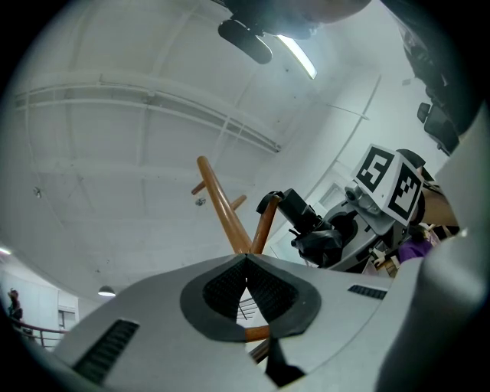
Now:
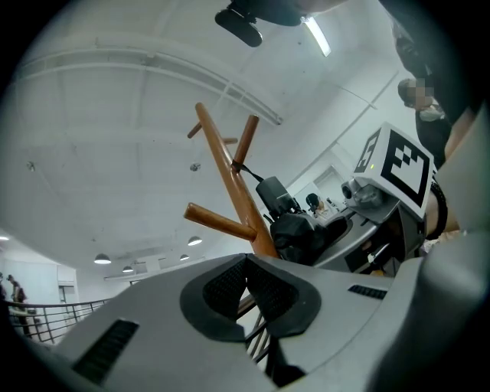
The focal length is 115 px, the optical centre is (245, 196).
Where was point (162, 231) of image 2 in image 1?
[169, 266]
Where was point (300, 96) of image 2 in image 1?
[294, 122]
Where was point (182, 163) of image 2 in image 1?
[187, 198]
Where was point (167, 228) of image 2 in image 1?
[173, 263]
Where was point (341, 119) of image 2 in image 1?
[336, 137]
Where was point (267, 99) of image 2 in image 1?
[264, 129]
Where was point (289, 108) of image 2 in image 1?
[285, 135]
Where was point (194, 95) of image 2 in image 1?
[194, 133]
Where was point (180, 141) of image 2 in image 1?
[185, 176]
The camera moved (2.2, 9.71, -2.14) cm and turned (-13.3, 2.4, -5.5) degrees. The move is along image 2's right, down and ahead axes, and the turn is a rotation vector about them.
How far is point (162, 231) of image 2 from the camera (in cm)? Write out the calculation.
Match in image 1: (169, 266)
Lens distortion: too large to triangulate
Depth by eye ≈ 410.0 cm
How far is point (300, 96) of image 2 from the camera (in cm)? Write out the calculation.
Match in image 1: (294, 122)
Lens distortion: too large to triangulate
Depth by eye ≈ 205.3 cm
